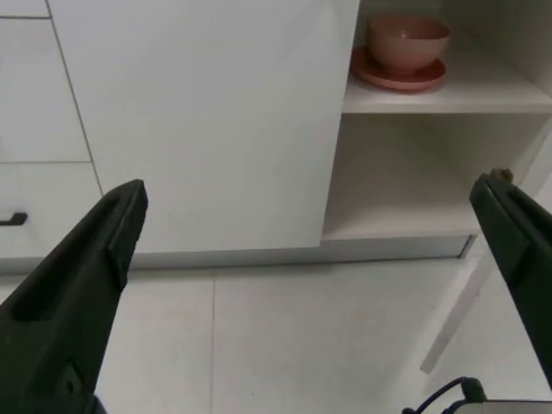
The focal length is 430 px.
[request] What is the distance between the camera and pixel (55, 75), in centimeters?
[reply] It's 58.0 cm away.
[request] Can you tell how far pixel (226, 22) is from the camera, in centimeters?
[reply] It's 55.8 cm away.
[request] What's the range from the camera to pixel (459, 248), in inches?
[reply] 37.1 in from the camera.
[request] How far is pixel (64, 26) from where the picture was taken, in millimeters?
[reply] It's 543 mm away.
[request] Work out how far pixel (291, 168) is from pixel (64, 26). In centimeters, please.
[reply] It comes to 37.2 cm.
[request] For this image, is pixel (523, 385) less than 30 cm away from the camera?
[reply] no
